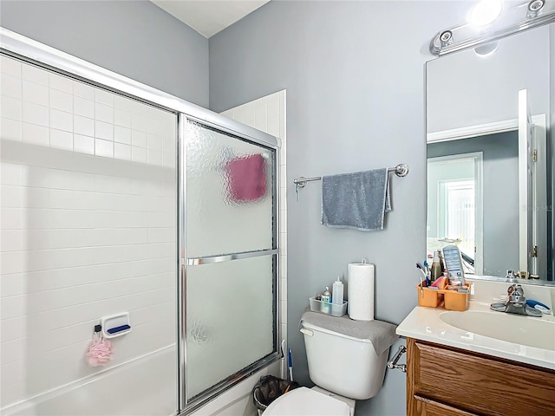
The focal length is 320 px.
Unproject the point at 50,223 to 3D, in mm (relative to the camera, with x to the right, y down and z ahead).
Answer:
(-1147, 77, 1623)

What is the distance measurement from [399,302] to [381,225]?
1.23ft

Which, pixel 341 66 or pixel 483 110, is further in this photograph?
pixel 341 66

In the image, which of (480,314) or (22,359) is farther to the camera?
(22,359)

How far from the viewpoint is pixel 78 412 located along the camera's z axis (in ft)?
5.30

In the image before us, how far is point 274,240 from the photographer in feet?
6.50

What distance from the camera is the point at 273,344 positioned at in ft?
6.44

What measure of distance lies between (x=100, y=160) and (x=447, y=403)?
6.43 feet

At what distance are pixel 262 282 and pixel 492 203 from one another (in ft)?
4.00

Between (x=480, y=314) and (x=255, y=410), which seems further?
(x=255, y=410)

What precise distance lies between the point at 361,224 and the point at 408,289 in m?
0.37

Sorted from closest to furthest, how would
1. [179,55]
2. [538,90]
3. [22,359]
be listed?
1. [538,90]
2. [22,359]
3. [179,55]

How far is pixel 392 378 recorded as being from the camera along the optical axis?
153cm

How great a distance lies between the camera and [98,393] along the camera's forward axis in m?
1.69

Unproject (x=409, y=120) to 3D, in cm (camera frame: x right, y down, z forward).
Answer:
(62, -41, 151)

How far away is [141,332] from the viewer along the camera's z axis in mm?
1964

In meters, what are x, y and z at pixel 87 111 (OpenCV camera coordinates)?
(-1.06, -0.54, 1.78)

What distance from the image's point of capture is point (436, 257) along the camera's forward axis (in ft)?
4.66

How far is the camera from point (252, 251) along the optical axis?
1809 millimetres

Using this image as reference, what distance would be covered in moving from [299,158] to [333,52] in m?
0.61

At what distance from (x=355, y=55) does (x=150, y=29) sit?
134 centimetres

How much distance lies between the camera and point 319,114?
6.01 feet

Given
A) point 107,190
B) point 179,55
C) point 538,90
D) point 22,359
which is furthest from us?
point 179,55
